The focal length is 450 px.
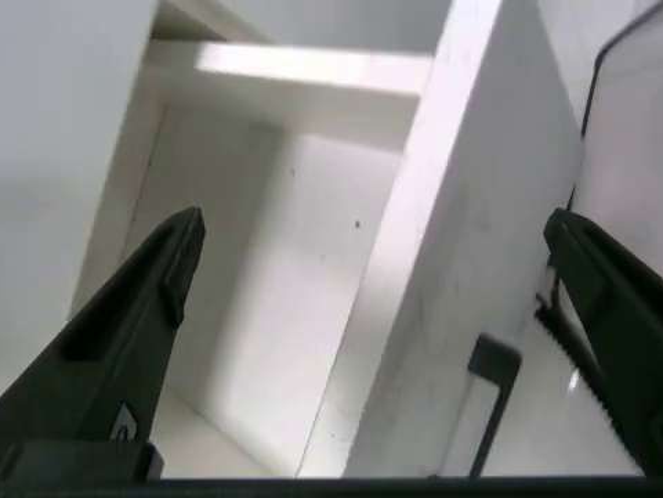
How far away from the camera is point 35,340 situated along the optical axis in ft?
0.845

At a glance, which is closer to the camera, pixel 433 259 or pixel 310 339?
pixel 433 259

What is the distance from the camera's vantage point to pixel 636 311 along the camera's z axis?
0.091 m

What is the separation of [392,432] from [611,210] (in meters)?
0.327

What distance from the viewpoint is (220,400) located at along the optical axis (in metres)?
0.456

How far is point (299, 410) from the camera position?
0.402 metres

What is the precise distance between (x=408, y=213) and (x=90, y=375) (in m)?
0.117

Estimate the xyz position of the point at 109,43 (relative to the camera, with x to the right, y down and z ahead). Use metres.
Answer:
(-0.118, -0.109, 0.246)

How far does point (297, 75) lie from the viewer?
0.798 feet

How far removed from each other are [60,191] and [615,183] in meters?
0.433

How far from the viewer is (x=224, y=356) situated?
0.459m

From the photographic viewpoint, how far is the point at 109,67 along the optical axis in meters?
0.249

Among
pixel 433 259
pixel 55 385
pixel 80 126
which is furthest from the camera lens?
pixel 80 126

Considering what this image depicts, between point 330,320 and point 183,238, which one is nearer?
point 183,238

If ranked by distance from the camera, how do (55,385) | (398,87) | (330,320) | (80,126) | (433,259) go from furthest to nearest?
(330,320)
(80,126)
(398,87)
(433,259)
(55,385)

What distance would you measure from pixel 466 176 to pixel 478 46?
0.153 ft

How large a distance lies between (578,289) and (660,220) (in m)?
0.347

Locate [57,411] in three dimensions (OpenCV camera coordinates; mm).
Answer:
(-43, 25, 71)

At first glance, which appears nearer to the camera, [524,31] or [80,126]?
[524,31]

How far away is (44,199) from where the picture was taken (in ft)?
0.798

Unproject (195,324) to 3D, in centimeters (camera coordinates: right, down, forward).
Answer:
(-14.4, 8.0, 48.4)

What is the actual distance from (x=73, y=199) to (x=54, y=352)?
200mm

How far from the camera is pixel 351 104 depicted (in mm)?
257
